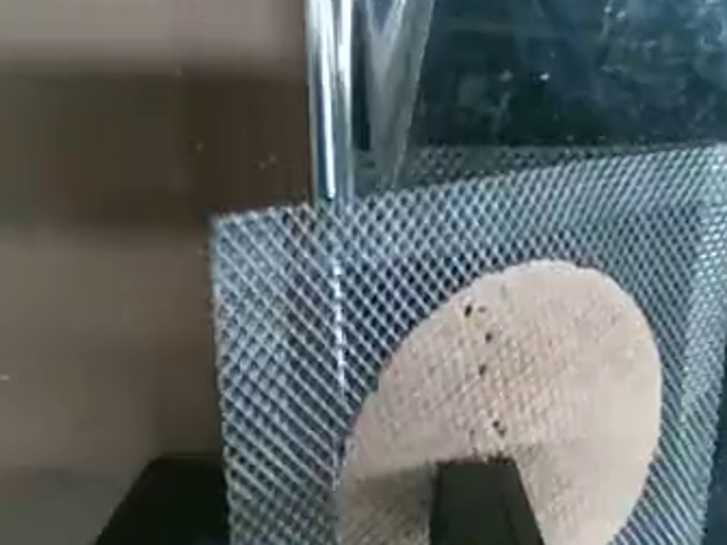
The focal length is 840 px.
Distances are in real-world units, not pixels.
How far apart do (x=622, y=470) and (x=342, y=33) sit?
0.351 feet

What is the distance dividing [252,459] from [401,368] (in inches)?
1.18

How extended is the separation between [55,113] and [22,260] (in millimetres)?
27

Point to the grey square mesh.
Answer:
[686,277]

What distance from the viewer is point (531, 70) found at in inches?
6.45

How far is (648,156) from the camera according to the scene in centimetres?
16.5

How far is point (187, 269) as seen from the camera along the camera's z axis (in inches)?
6.29

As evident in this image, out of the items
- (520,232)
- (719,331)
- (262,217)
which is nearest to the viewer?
(262,217)

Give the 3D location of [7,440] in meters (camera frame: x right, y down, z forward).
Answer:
(-0.067, 0.032, 0.162)

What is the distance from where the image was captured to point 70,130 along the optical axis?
146mm

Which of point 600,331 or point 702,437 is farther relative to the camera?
point 702,437

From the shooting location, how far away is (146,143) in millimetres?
151

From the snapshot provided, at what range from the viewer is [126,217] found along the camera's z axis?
0.505ft

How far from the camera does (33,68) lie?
14.2 centimetres

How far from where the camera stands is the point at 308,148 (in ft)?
0.52

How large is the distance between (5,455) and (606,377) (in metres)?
0.12

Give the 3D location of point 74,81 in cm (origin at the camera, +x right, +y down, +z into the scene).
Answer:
(-5.0, -3.3, 14.4)

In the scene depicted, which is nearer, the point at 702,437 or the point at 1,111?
the point at 1,111
